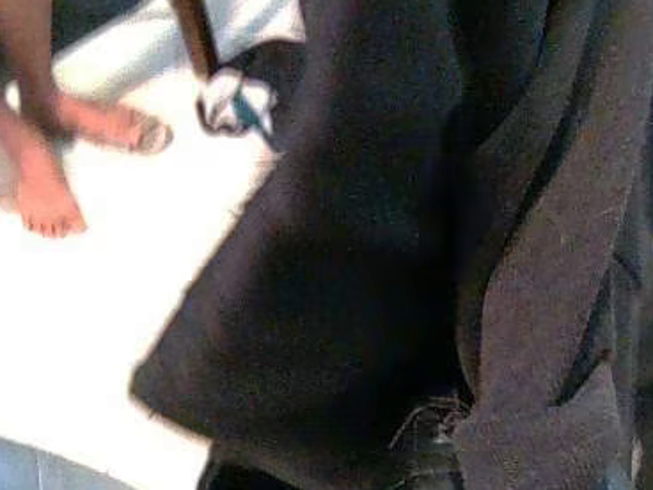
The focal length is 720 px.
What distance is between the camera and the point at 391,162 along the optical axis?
0.288ft

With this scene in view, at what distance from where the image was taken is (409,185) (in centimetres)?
9.0

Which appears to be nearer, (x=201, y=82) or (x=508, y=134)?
(x=508, y=134)

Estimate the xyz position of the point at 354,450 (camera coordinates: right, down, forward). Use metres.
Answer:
(0.004, 0.032, 0.110)

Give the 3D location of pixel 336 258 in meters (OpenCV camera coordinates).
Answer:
(0.001, 0.002, 0.092)

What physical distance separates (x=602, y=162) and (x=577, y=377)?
0.092 feet

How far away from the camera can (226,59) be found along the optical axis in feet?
4.738

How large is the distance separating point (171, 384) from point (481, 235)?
49mm

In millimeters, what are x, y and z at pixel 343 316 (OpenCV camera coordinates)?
(2, 10, 97)

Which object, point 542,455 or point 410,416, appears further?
point 410,416

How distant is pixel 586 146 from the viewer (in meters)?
0.087

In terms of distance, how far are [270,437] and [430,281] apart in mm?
34

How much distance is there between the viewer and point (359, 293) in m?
0.096

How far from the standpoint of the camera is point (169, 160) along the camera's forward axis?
127.2 cm

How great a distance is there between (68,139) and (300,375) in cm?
133.3

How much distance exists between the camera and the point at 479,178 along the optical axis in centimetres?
9.2

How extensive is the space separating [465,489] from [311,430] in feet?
0.139

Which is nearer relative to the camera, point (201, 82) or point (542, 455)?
point (542, 455)

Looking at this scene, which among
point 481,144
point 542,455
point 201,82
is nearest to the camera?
point 542,455

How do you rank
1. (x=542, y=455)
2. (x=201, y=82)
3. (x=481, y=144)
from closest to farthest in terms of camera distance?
1. (x=542, y=455)
2. (x=481, y=144)
3. (x=201, y=82)

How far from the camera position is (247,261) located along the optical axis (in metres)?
0.093

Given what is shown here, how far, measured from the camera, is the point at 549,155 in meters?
0.088
